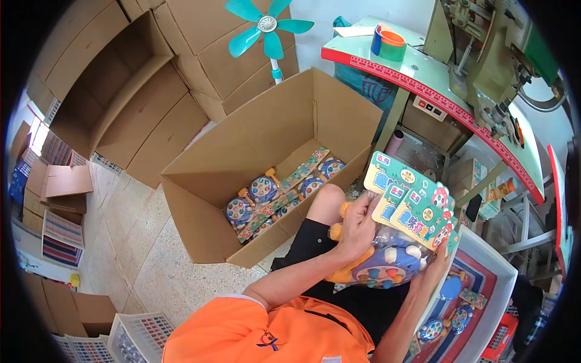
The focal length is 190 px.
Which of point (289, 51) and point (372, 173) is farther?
point (289, 51)

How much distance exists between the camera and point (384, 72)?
40.8 centimetres

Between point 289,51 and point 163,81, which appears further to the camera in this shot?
point 289,51

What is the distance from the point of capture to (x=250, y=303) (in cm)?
26.7

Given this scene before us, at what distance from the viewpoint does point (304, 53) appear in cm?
115.3

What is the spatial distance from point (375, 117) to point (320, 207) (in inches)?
14.83

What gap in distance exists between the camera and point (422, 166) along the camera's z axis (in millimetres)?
1000

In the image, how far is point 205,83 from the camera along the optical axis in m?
0.82

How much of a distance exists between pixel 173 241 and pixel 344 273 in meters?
1.18

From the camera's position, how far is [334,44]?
459mm

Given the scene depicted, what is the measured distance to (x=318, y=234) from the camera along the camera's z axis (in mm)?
494

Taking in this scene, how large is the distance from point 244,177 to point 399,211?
0.87m

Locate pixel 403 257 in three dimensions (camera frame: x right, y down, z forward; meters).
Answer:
(0.210, 0.144, 0.297)

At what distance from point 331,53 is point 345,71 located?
358mm

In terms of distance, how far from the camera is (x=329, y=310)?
0.39m

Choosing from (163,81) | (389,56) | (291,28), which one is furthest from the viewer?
(163,81)

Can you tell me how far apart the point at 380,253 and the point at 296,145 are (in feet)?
2.89

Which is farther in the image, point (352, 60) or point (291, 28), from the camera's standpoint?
point (291, 28)

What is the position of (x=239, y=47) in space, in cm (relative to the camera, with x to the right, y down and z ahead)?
(-24.9, -60.8, 64.8)

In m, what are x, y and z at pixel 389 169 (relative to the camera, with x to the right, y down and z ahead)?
(0.155, -0.023, 0.281)

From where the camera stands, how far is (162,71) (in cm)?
75.0

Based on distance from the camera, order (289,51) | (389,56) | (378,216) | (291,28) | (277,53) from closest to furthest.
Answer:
(378,216) → (389,56) → (291,28) → (277,53) → (289,51)

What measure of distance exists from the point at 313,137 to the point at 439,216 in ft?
3.16
